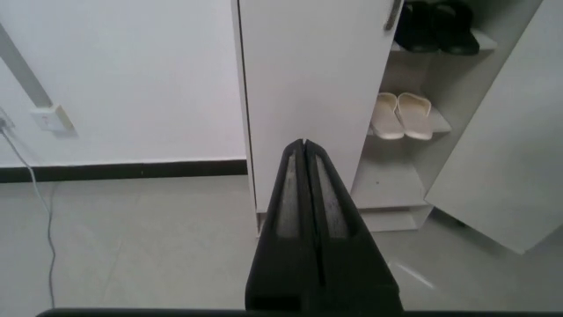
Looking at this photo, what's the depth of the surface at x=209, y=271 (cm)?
Approx. 78.2cm
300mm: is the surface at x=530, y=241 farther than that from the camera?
Yes
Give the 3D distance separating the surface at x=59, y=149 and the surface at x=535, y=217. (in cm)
Approx. 125.5cm
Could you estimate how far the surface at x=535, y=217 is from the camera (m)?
Approx. 0.608m
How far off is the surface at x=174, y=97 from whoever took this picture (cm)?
Approx. 78.9cm
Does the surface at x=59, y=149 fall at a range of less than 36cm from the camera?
No
